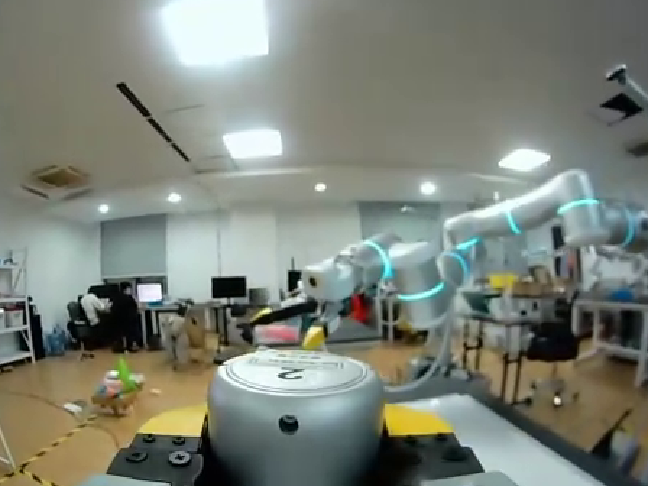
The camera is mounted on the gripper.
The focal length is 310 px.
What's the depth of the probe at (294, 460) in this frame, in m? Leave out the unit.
0.06

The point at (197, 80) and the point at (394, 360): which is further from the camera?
point at (394, 360)

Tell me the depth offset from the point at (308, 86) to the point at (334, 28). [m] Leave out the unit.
-0.66

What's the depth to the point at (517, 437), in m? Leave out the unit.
0.41

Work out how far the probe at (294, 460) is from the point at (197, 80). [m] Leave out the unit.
2.55

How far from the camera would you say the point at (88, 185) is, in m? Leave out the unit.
3.35

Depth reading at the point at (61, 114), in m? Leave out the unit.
1.77

